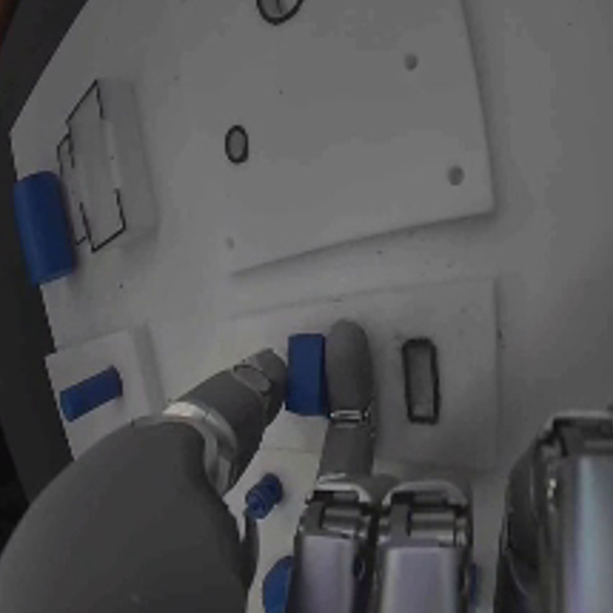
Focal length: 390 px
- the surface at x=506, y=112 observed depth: 4.3 in
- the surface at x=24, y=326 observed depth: 13.7 in
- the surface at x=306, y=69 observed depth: 5.2 in
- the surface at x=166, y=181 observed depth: 7.4 in
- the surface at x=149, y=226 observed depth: 7.5 in
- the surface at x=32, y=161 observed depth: 10.4 in
